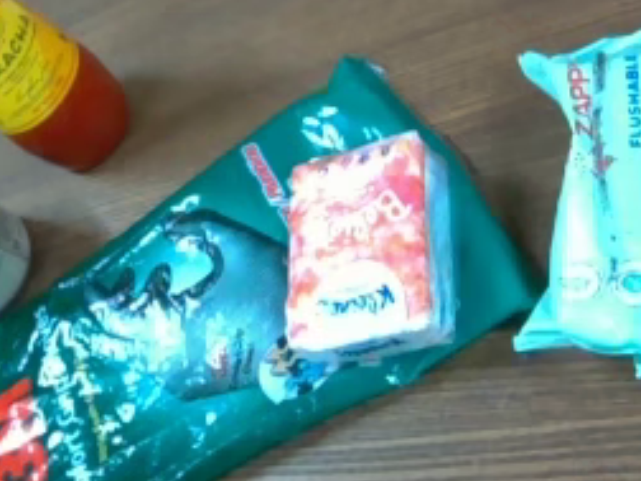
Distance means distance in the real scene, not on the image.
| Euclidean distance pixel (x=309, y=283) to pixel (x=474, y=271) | 56 millimetres |
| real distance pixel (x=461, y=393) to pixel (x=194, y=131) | 186 millimetres |
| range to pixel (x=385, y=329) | 276 millimetres |
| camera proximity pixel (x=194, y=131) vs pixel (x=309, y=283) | pixel (x=309, y=283) |
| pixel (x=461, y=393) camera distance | 300 millimetres |
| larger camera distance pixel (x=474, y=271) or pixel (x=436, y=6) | pixel (x=436, y=6) |
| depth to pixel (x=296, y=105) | 365 millimetres |
